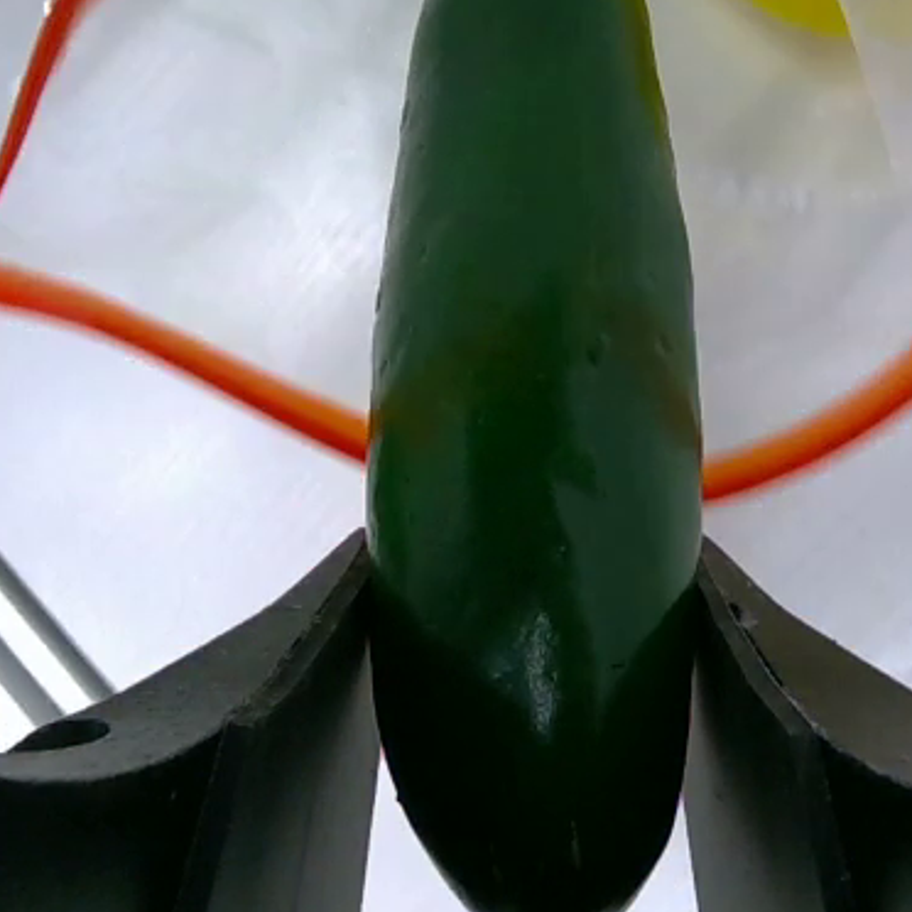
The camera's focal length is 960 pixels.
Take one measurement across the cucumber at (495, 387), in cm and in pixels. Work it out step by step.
Physical size ≈ 4.0 cm
Endpoints: (373, 387), (695, 387)
Size in pixels = 695 − 373 = 322 px
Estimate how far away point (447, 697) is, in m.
0.106
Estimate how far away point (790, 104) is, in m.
0.244
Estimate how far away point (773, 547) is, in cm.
23.9
